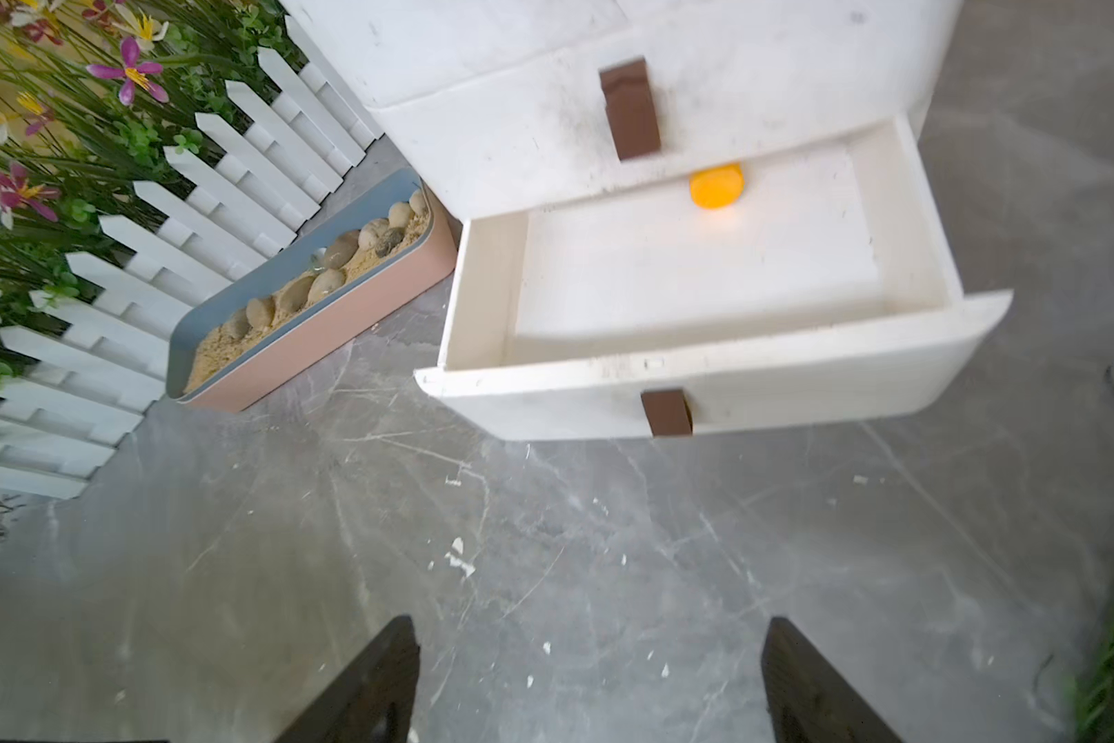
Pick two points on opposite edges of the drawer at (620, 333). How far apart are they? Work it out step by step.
Physical size ≈ 25.3 cm
Opposite edges: (419, 382), (949, 253)
Size in pixels = √((949 - 419)² + (382 - 253)²) = 545 px
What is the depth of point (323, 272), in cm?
37.6
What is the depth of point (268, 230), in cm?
48.1
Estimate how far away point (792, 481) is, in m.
0.247
